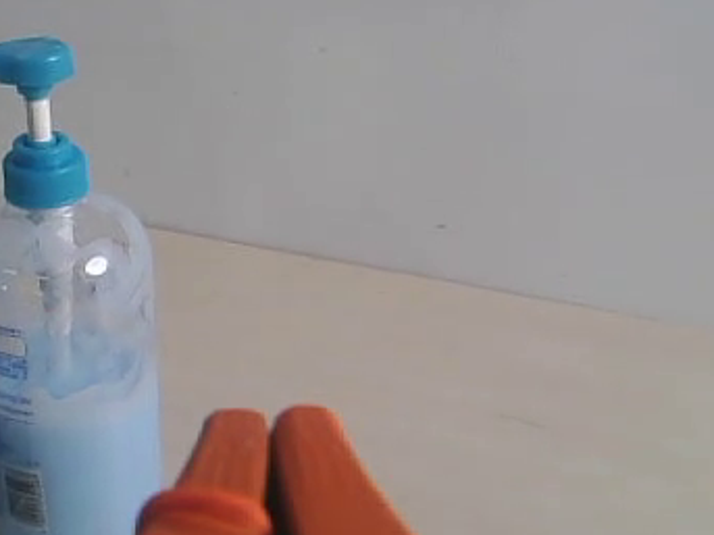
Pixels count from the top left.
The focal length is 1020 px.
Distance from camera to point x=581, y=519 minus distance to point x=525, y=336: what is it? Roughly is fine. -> -145 mm
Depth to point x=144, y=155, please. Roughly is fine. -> 786 mm
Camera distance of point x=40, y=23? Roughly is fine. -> 749 mm
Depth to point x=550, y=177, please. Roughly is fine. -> 709 mm
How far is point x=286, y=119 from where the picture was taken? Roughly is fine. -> 737 mm
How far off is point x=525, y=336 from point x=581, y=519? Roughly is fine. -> 169 mm
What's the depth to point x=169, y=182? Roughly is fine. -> 794 mm
